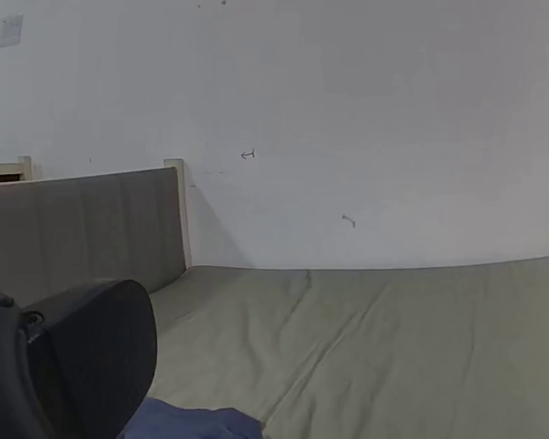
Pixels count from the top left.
<question>Please report the distance between the lens and the spot at column 429, row 26. Measure in cm. Return JSON.</question>
<answer>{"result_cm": 106.6}</answer>
<question>Distance of the spot at column 397, row 254 from the lens (cm)? Return JSON.</question>
<answer>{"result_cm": 124.7}</answer>
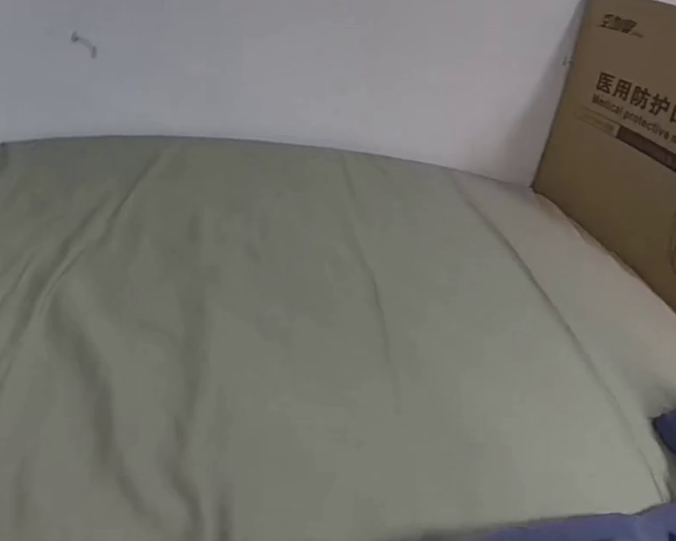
<question>Please report the distance between the lens and the spot at column 152, row 341. Measure in cm. Return JSON.</question>
<answer>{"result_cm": 31.7}</answer>
<question>Distance of the spot at column 307, row 253 from the lens (cm)? Return JSON.</question>
<answer>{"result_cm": 48.5}</answer>
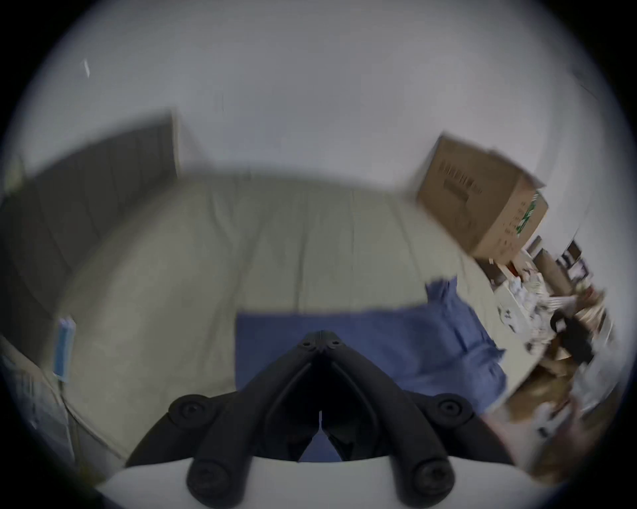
<question>Please report the distance between the lens and the spot at column 186, row 152. Measure in cm. Return JSON.</question>
<answer>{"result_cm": 76.8}</answer>
<question>Distance of the spot at column 344, row 228 from the lens (cm)? Return JSON.</question>
<answer>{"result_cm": 60.2}</answer>
